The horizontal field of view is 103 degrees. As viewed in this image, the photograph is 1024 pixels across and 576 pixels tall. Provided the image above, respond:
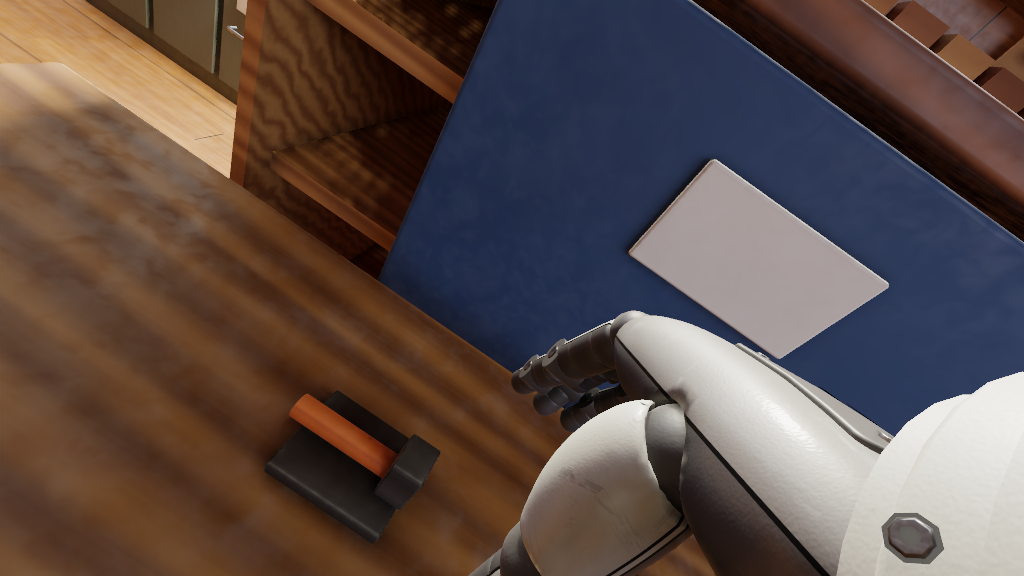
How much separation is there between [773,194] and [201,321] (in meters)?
0.594

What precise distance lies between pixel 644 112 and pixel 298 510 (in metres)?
0.502

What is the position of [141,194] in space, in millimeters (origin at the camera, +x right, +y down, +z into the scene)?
(-378, -95, 415)

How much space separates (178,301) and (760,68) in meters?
0.595

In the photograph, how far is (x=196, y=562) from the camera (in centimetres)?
25.6

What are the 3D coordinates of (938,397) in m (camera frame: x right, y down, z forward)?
(0.538, 0.138, 0.514)

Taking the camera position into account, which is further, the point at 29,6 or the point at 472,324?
the point at 29,6

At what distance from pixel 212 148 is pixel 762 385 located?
6.909 ft

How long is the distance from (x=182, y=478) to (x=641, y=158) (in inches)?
20.43

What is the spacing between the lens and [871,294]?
469mm

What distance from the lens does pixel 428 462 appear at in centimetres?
30.6

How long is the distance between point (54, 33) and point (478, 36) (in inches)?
79.44

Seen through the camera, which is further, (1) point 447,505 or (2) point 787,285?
(2) point 787,285

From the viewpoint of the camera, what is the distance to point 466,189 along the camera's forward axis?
0.578m

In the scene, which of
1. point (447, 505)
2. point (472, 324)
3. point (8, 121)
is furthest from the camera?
point (472, 324)

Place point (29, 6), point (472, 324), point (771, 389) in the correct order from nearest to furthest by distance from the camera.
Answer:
point (771, 389) < point (472, 324) < point (29, 6)

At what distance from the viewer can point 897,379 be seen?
51.9 cm

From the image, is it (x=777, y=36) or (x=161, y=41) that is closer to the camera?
(x=777, y=36)

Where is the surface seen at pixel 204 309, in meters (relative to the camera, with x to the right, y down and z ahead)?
(-0.277, 0.019, 0.367)

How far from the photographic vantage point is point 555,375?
0.149 m

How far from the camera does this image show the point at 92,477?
25.9 cm

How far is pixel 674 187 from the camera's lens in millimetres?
490

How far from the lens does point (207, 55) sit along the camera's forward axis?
5.952ft
